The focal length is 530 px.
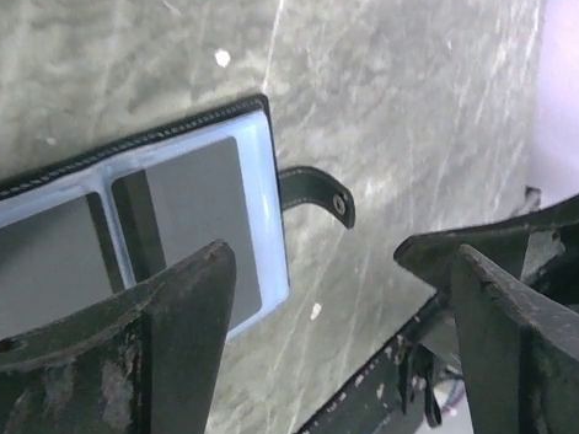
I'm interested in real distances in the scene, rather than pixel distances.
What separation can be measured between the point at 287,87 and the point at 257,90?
20mm

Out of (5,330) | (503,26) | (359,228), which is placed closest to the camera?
(5,330)

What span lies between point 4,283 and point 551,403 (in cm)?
15.4

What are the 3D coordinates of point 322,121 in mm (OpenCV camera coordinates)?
(18, -51, 280)

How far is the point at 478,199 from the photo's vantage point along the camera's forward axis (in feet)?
1.638

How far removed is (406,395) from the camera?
0.439 meters

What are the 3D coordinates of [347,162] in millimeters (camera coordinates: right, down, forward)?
(34, -32, 307)

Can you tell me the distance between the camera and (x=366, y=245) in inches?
13.67

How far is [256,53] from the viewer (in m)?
0.233

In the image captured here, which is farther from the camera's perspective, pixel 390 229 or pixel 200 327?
pixel 390 229

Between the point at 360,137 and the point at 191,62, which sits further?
the point at 360,137

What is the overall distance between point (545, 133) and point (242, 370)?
549mm

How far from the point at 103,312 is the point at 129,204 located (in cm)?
10.0

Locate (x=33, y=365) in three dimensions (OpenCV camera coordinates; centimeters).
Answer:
(-3.0, 1.8, 6.9)

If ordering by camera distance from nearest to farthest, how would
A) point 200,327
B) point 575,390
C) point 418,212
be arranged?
point 575,390
point 200,327
point 418,212

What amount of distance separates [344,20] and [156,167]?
0.455 feet

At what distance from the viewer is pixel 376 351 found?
1.291 ft

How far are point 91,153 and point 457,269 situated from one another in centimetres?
12.6

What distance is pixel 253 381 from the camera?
0.941ft

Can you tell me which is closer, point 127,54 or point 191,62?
point 127,54

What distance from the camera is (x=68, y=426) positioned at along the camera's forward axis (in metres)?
0.072

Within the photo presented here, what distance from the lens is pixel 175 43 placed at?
20.2cm

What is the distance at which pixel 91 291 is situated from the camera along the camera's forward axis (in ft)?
0.622
